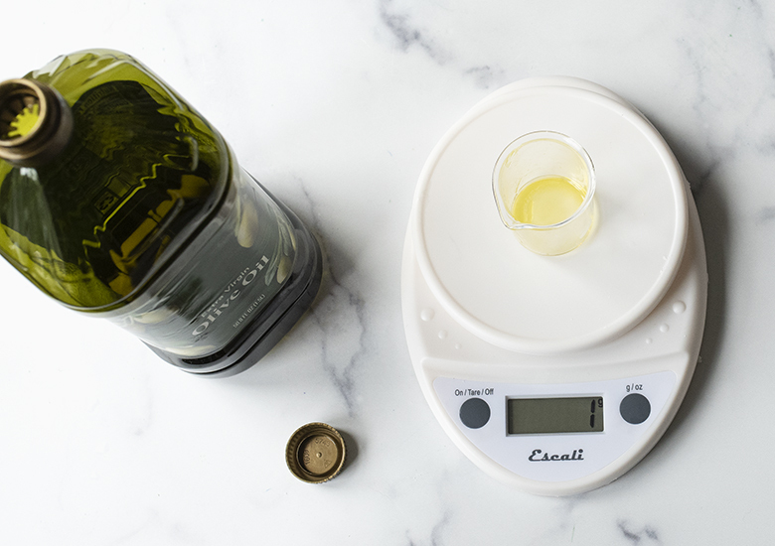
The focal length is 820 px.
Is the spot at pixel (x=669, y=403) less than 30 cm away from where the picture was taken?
No.
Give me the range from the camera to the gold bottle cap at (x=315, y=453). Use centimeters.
43.2
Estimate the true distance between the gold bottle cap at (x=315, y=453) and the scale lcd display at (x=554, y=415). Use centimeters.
12.5
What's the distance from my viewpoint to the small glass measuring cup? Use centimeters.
42.2
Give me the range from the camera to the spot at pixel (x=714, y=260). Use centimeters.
42.3
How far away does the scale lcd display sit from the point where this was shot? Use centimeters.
40.9
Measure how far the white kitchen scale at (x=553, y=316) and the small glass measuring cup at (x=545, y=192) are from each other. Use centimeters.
6.8
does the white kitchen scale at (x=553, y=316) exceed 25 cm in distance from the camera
Yes.
